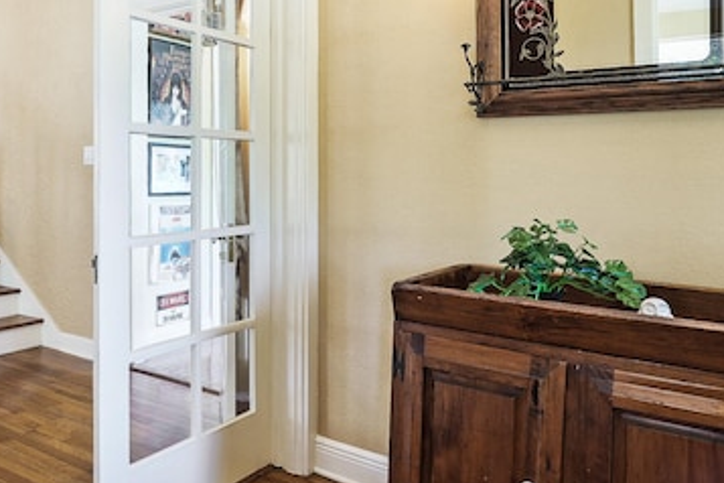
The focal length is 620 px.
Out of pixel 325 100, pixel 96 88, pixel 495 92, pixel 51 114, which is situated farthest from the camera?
pixel 51 114

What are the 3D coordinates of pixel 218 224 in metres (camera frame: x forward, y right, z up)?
(2.16, -0.51, 0.06)

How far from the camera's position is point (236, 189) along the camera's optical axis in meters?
2.22

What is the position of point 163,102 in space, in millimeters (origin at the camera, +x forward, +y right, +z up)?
(1887, -635, 443)

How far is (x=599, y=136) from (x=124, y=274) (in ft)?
4.82

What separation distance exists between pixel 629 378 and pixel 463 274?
0.65 meters

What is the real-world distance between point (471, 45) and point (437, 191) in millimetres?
501

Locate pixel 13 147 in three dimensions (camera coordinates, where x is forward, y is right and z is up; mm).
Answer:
(4021, -2430, 649)

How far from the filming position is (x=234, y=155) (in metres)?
2.20

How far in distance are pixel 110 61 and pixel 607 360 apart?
1.48 metres

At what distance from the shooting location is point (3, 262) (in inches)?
165

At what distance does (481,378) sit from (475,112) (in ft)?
2.94

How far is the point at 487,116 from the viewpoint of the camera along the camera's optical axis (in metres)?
2.06

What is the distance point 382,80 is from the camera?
2252 mm

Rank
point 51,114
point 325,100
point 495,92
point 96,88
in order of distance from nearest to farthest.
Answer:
point 96,88
point 495,92
point 325,100
point 51,114

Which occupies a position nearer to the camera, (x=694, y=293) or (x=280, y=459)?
(x=694, y=293)

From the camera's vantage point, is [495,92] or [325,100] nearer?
[495,92]

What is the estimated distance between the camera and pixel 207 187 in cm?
209

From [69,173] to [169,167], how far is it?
216cm

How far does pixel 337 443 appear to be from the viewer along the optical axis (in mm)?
2474

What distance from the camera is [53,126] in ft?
12.3

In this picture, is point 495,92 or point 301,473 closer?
point 495,92

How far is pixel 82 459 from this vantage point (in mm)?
2495
